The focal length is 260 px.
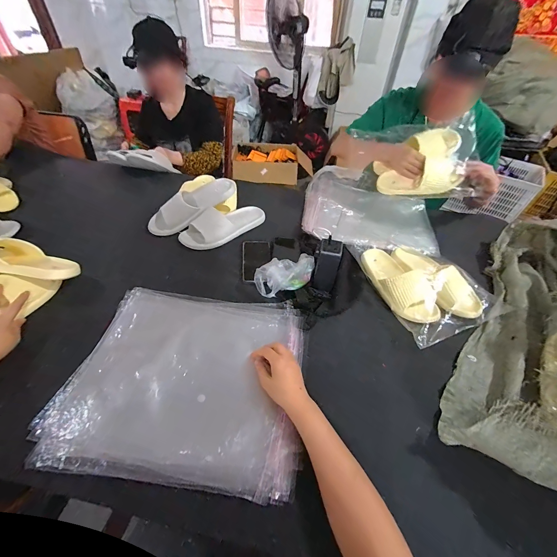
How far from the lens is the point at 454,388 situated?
501 mm

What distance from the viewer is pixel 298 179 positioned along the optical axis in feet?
7.83

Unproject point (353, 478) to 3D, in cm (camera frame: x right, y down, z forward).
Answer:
(10.2, 27.2, 36.0)

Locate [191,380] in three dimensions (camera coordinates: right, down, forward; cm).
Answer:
(-15.8, 18.5, 47.8)

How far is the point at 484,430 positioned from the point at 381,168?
79.5cm

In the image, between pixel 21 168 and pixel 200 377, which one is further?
pixel 21 168

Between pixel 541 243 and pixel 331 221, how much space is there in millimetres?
576

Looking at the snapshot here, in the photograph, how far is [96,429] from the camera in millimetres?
418

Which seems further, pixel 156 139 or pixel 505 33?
pixel 156 139

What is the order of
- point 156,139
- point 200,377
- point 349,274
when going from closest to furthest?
point 200,377 → point 349,274 → point 156,139

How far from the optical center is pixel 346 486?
35.7 centimetres

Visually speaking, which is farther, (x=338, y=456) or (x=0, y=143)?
(x=0, y=143)

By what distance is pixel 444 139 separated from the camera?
784 mm

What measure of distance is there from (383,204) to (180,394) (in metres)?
0.79

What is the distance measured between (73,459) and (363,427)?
18.01 inches

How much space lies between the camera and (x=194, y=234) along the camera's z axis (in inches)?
30.45

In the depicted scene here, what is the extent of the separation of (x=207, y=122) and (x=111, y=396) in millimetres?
1346

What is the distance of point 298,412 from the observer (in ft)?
1.39

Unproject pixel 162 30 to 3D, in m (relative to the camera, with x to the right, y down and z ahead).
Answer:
(-0.471, -1.010, 1.077)

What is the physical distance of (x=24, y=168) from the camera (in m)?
0.98

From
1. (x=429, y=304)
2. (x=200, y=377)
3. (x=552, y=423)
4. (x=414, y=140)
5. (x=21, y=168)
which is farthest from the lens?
(x=21, y=168)

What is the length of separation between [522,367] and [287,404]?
1.487ft

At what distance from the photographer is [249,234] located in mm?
817
